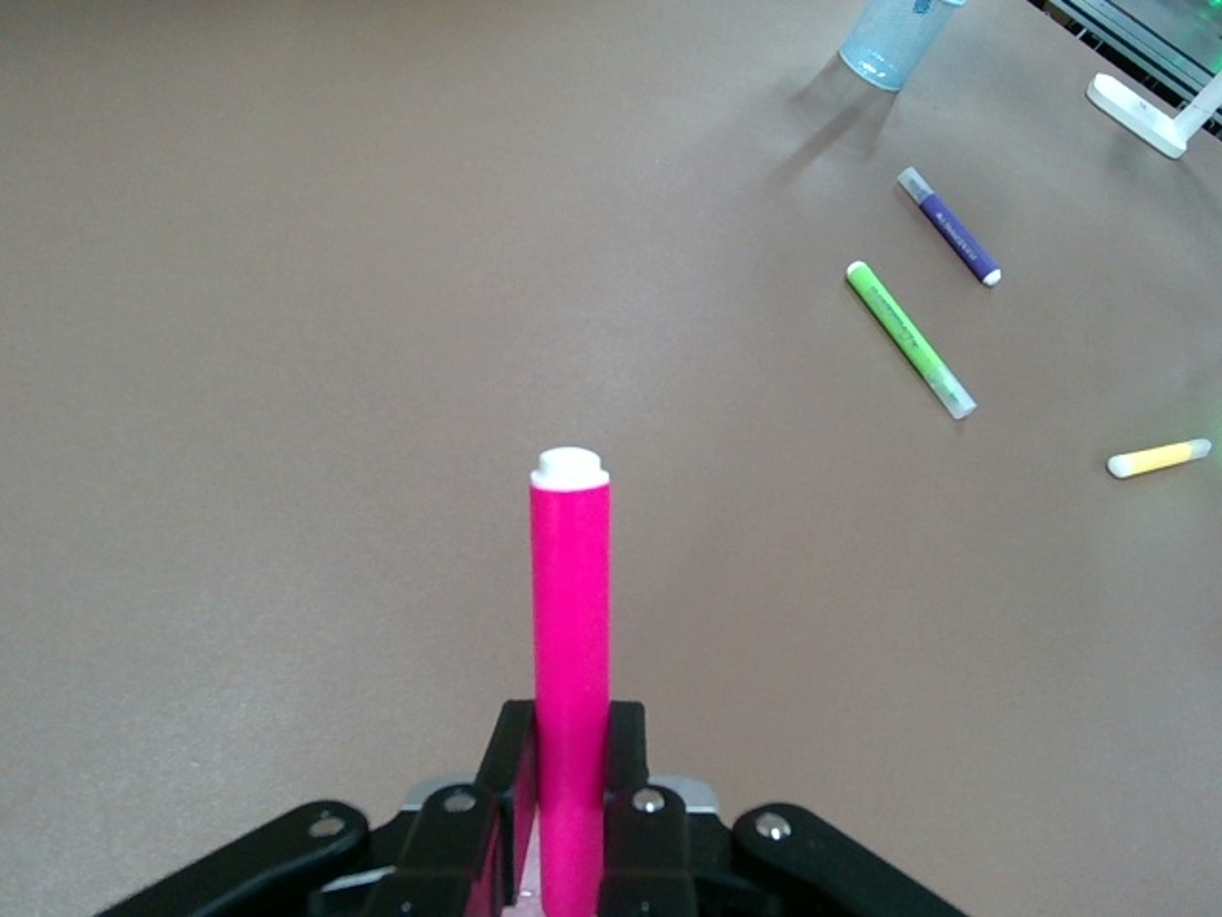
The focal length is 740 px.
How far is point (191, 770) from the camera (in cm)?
20.9
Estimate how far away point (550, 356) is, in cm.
34.9
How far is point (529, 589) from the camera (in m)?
0.279
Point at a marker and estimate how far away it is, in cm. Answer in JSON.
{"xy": [569, 631], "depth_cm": 13.7}
